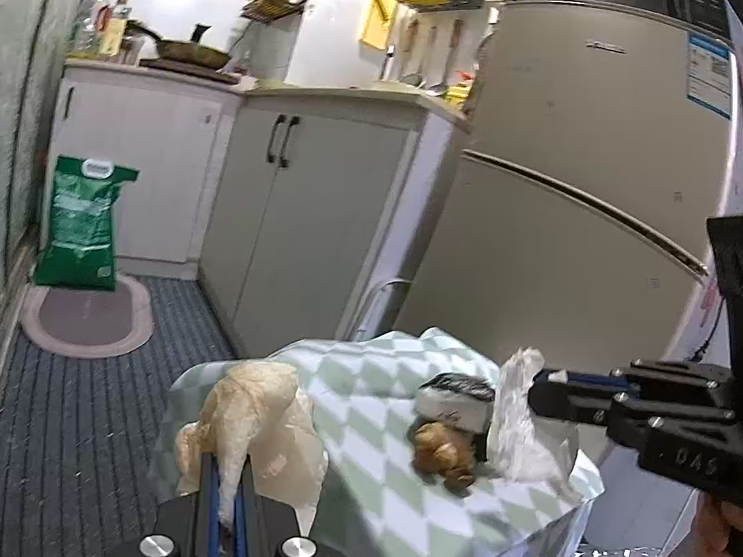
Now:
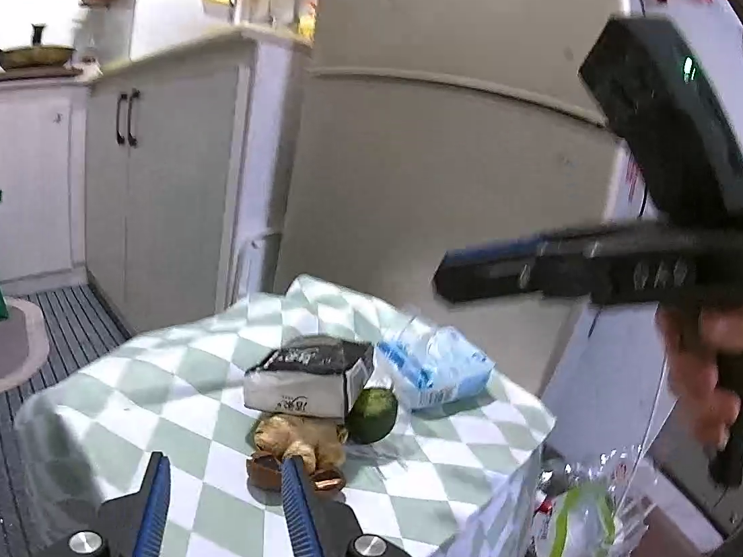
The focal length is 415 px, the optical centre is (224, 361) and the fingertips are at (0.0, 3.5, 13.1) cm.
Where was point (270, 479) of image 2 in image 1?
[427, 465]
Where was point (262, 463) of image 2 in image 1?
[423, 453]
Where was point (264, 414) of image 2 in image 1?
[422, 420]
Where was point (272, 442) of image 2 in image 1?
[430, 441]
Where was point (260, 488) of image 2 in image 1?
[419, 470]
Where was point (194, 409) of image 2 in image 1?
[371, 405]
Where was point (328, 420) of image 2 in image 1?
[469, 434]
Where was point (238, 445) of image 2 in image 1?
[401, 439]
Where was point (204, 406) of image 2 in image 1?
[377, 406]
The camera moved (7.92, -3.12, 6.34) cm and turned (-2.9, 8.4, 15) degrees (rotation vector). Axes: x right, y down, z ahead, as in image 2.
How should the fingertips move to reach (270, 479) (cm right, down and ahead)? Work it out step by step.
In image 1: (427, 465)
Lens distortion: too large to triangulate
Depth ≈ 17.9 cm
Right of the camera ≈ 2.0 cm
Down from the camera ≈ 5.3 cm
Offset = (right, down, depth) − fingertips = (2.0, 5.3, 17.9) − (0.0, 3.5, 13.1) = (2.0, 1.8, 4.8) cm
Between the fingers? no
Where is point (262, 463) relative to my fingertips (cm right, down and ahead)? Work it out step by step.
In image 1: (423, 453)
Lens distortion: too large to triangulate
Depth ≈ 18.2 cm
Right of the camera = (x − centre x) × depth ÷ focal length = (262 − 224) × 18.2 ÷ 415 = 1.7 cm
Down from the camera = (y − centre y) × depth ÷ focal length = (463 − 361) × 18.2 ÷ 415 = 4.5 cm
Offset = (right, down, depth) − fingertips = (1.7, 4.5, 18.2) − (0.0, 3.5, 13.1) = (1.7, 1.0, 5.1) cm
Between the fingers? no
